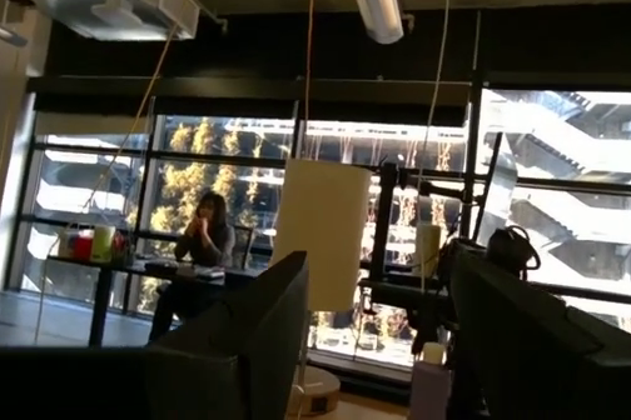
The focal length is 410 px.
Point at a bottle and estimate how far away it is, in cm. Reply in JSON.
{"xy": [431, 376], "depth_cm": 52.5}
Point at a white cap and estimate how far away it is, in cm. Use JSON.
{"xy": [433, 350], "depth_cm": 54.2}
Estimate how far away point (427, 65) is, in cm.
332.2
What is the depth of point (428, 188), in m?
1.431
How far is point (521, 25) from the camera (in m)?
3.228
